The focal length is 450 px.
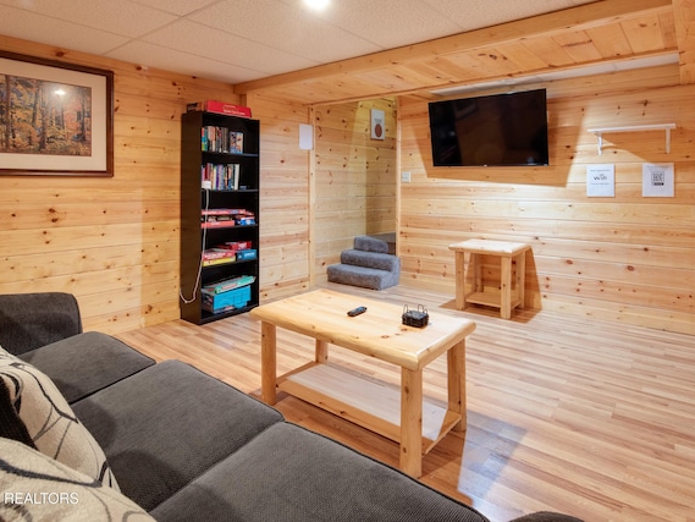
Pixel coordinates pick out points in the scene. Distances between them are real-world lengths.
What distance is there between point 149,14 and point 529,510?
317 centimetres

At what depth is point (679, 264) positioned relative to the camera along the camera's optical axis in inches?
146

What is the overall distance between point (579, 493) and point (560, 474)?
12cm

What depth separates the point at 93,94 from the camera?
349cm

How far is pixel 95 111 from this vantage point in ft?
11.5

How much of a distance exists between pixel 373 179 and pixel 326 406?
4.59 metres

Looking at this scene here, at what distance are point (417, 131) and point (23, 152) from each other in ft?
12.3

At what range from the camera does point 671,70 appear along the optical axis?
359 cm

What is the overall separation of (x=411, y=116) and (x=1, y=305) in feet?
14.3

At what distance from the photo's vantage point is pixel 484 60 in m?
3.24

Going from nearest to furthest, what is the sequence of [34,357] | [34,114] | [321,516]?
[321,516], [34,357], [34,114]

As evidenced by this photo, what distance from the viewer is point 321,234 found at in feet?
18.8

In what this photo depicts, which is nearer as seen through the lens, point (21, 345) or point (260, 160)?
point (21, 345)

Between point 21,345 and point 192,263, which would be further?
point 192,263

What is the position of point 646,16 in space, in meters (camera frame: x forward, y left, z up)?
(2.35, -1.59, 1.30)

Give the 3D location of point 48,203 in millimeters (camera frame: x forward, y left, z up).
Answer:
(3350, 2182, 419)

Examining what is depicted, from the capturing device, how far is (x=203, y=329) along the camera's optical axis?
3.93 metres

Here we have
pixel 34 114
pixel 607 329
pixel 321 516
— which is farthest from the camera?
pixel 607 329

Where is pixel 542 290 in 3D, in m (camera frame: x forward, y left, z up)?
(4.45, -1.96, -0.29)

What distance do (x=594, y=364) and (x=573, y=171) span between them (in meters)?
1.97

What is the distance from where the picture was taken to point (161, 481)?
3.88ft

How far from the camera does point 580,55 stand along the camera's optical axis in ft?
10.1

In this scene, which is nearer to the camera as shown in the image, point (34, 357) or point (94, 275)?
point (34, 357)
